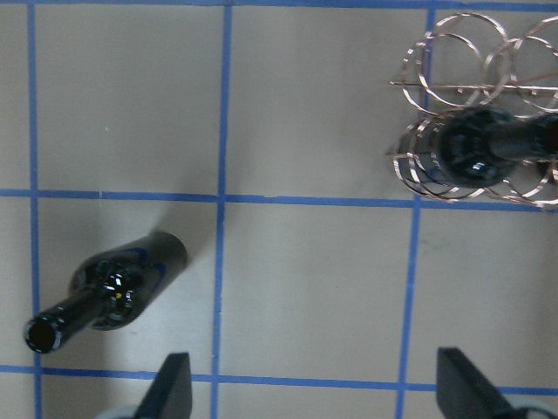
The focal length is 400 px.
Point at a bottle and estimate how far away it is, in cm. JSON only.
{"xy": [117, 283], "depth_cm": 34.7}
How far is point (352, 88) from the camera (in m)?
0.486
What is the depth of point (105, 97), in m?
0.496
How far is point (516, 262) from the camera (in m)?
0.502
